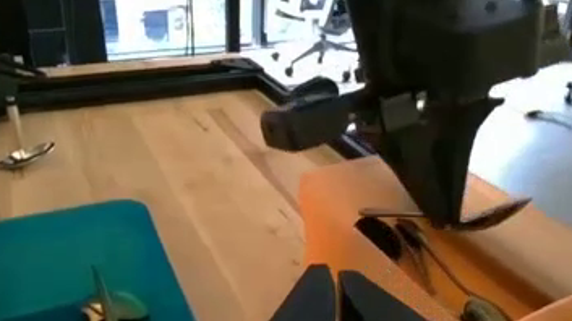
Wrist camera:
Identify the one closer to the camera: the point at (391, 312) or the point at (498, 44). Pretty sure it's the point at (391, 312).
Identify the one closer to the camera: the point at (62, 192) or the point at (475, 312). Pretty sure it's the point at (475, 312).
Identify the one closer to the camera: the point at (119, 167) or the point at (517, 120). Pretty sure it's the point at (119, 167).
